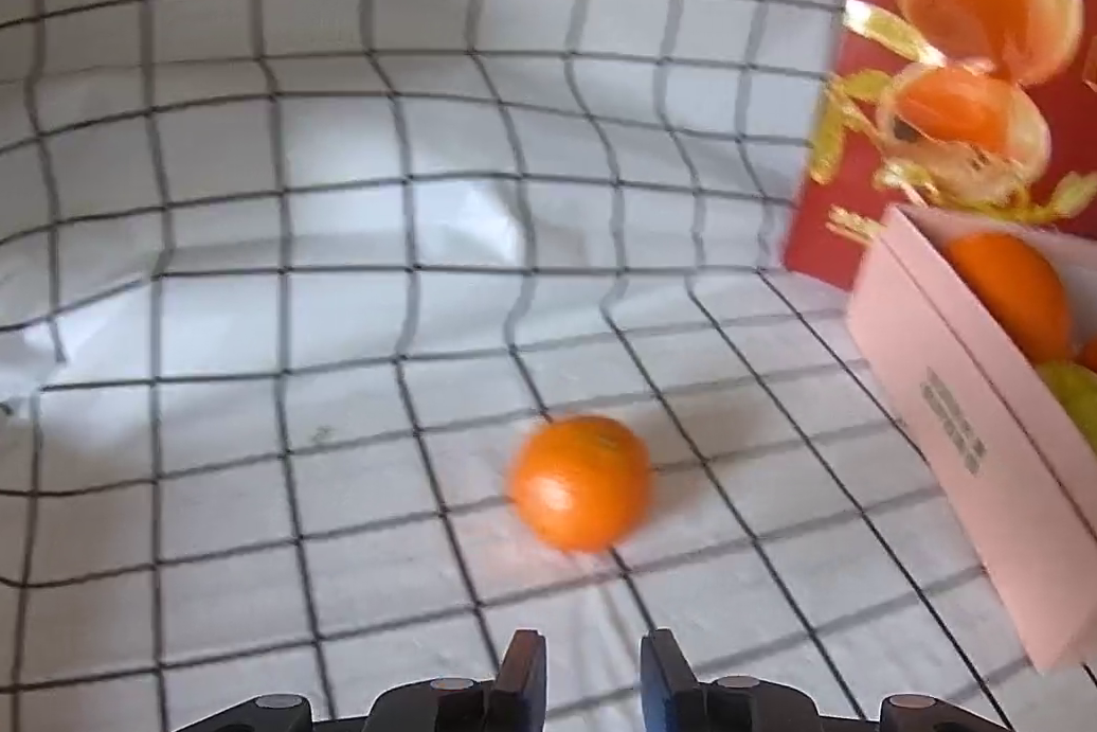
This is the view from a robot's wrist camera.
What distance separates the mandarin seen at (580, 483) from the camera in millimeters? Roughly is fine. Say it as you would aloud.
Two hundred thirty-three millimetres
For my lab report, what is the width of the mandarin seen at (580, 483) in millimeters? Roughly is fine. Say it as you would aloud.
Forty-five millimetres
